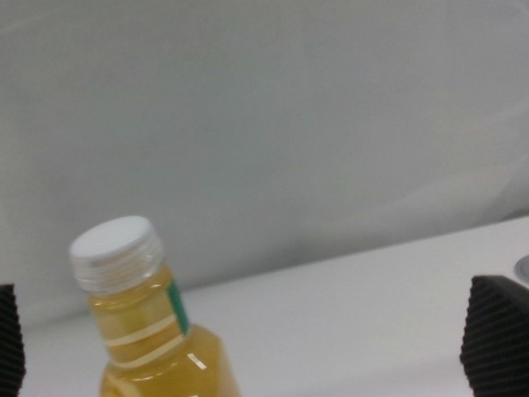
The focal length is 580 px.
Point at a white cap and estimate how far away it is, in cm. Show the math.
Pixel: (116, 252)
Opposite edges: (74, 276), (157, 235)
Size in the image = sqrt((157 - 74)**2 + (276 - 235)**2) = 93 px
True size ~ 3.9 cm
Distance from the camera = focal length * true size / size in the image = 580 * 3.9 / 93 = 24.3 cm
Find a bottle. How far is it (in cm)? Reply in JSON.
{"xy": [168, 363], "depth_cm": 25.1}
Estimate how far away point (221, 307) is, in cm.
56.2
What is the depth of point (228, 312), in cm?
55.1
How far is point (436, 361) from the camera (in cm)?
41.8
